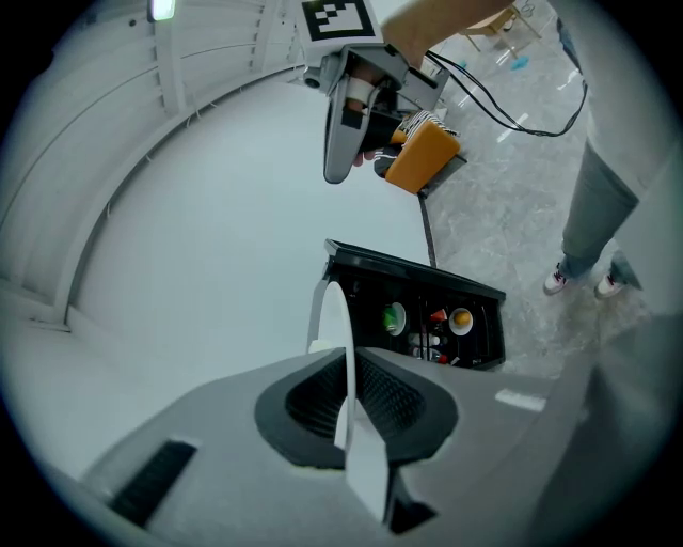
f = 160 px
Distance from the point at x=424, y=324 to the point at x=395, y=318? I need it in m.
Answer: 0.145
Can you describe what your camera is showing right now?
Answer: My gripper is holding a thin white object upright in front of a large white surface, with an open black container holding several small items beyond it. A hand is on another gripper device with a black-and-white square marker, next to something orange. To the right, a person stands on a shiny grey floor.
Report the depth value at the point at x=241, y=183. I need it in m.
Answer: 0.914
Report the depth value at the point at x=461, y=318. I need it in m.
Answer: 0.736
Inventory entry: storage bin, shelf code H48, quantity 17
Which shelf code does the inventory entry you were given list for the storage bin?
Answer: The storage bin's shelf code is H48.
From this vantage point, how far off is the point at x=395, y=318? I need it in m.
Answer: 0.693
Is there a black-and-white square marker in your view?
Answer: Yes, near the top.
